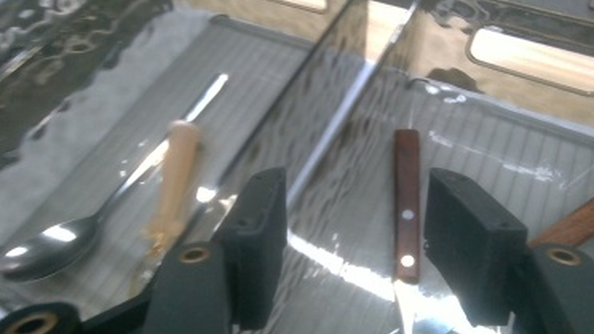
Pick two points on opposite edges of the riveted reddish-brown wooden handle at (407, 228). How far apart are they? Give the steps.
Physical size ≈ 9.4 cm
Edge pixels: (407, 130), (407, 282)
Size in pixels = 282 - 130 = 152 px
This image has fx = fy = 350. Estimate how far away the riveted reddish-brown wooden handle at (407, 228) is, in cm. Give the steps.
Depth = focal length × physical size / size in pixels = 350 × 9.4 / 152 = 21.6 cm
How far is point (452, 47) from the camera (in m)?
0.232
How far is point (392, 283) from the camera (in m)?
0.194
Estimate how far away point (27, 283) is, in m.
0.205
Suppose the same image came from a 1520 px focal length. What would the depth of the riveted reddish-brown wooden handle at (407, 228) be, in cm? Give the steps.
Depth = focal length × physical size / size in pixels = 1520 × 9.4 / 152 = 94.0 cm
